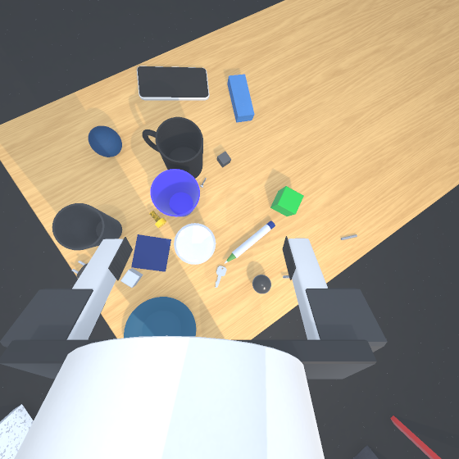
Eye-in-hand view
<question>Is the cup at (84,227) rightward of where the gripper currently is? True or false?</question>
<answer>False.</answer>
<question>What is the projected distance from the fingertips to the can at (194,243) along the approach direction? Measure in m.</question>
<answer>0.14 m.</answer>
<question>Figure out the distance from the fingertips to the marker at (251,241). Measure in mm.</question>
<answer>336 mm.</answer>
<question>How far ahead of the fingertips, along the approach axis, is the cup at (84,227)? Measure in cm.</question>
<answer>20 cm.</answer>
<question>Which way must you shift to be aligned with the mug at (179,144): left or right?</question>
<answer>Left.</answer>
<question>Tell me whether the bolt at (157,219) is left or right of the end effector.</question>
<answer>Left.</answer>
